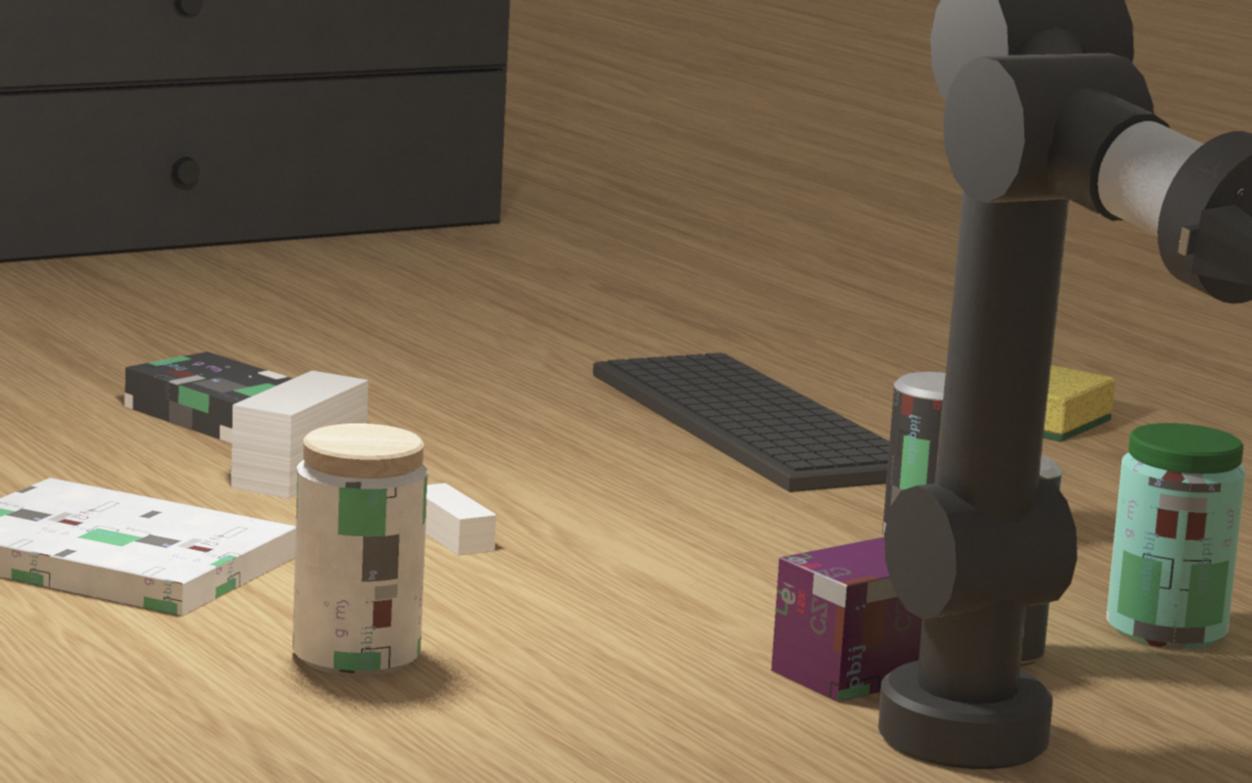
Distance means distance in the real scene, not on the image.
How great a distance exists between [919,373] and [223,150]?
1.040 metres

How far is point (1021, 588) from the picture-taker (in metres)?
1.820

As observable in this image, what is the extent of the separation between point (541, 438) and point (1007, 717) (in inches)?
28.76

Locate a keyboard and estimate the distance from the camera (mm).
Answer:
(753, 420), 2501 mm

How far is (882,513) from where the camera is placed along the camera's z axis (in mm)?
2326

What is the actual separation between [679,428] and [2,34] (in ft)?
2.696

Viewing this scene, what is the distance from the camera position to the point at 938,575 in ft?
5.930

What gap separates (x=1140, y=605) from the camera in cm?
205.6

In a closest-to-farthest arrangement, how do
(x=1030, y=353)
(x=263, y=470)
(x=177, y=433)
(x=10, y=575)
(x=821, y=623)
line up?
(x=1030, y=353) → (x=821, y=623) → (x=10, y=575) → (x=263, y=470) → (x=177, y=433)

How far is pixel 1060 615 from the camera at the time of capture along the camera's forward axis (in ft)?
6.942

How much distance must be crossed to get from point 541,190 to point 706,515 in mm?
1220

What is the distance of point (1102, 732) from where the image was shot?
1.901 metres

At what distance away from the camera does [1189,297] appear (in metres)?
3.113

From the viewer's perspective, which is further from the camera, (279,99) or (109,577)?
(279,99)

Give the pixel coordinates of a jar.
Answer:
[360, 549]

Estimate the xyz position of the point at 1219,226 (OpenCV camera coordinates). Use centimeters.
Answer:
(29.6, -8.2, 152.8)

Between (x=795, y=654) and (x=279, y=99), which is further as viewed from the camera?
(x=279, y=99)

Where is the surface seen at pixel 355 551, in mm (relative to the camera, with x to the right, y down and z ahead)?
(-168, 99, 1897)

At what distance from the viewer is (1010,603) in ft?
5.997
